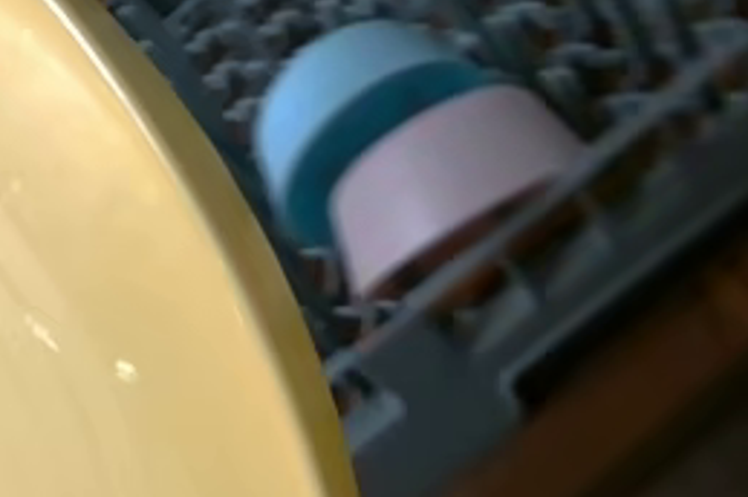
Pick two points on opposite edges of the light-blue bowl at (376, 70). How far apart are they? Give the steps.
Real size ≈ 9.9 cm
Edges: (270, 192), (430, 34)
Size in pixels = sqrt((430 - 270)^2 + (192 - 34)^2) = 225 px
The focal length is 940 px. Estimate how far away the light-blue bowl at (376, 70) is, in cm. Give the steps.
Depth = focal length * real size / size in pixels = 940 * 9.9 / 225 = 41.4 cm
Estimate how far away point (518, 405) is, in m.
0.421
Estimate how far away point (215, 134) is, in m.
0.637
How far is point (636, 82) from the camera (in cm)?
46.4
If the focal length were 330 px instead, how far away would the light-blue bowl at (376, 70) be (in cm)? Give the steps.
Depth = focal length * real size / size in pixels = 330 * 9.9 / 225 = 14.5 cm
